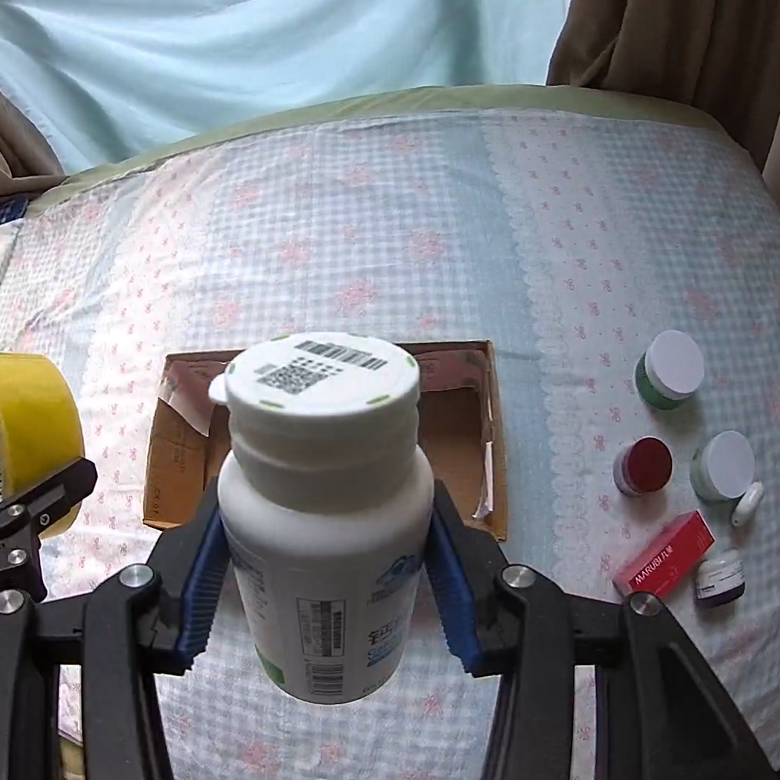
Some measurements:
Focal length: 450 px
**Would turning the camera left swing it away from or toward the white lid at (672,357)?**
away from

**If the white pill bottle at (324,482) stays put and the white lid is nudged so they touch, which way is the white lid nudged, left or right, as the camera sees it?**
left

**For someone looking through this camera's viewfinder, is the red-lidded jar on their left or right?**
right

**If a caption for this image read 'the white pill bottle at (324,482) is on the left, the red-lidded jar is on the right', would the caption contain an error?**
no

